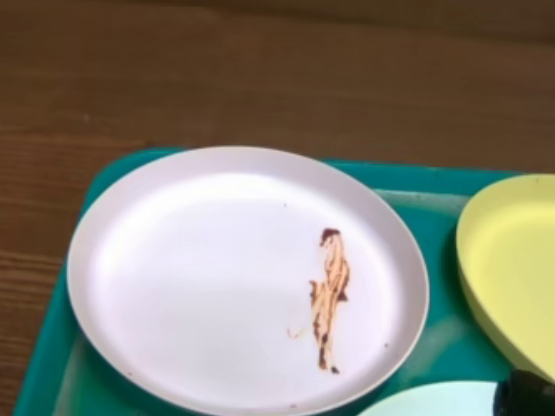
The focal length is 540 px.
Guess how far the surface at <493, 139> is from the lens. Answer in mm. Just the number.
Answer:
440
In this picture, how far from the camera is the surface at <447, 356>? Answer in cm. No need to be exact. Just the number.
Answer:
28
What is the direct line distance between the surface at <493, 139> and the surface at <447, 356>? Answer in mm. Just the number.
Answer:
224
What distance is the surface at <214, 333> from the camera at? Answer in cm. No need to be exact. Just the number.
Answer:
27
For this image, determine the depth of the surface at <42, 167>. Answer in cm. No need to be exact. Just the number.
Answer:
35
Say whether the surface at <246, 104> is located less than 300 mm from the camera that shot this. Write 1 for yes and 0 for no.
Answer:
0
